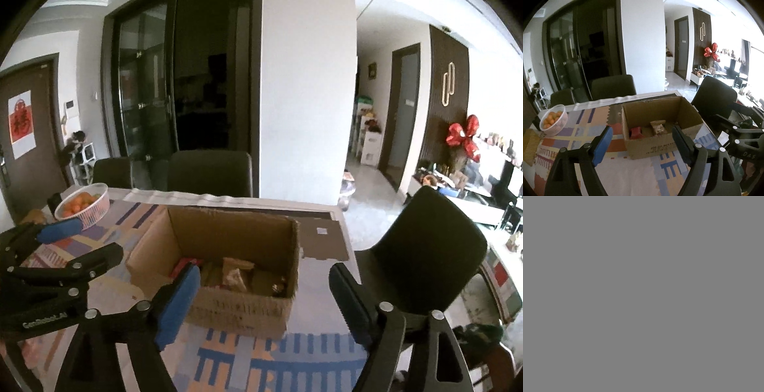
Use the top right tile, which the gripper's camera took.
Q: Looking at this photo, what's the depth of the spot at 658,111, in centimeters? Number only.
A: 35.7
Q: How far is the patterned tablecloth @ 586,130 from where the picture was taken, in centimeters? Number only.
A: 40.8
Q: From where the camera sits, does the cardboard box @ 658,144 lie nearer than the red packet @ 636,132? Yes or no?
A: yes
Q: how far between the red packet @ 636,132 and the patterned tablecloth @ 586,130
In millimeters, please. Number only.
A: 282
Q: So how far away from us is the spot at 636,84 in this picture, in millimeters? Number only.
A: 1432
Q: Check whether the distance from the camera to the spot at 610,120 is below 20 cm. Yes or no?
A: no
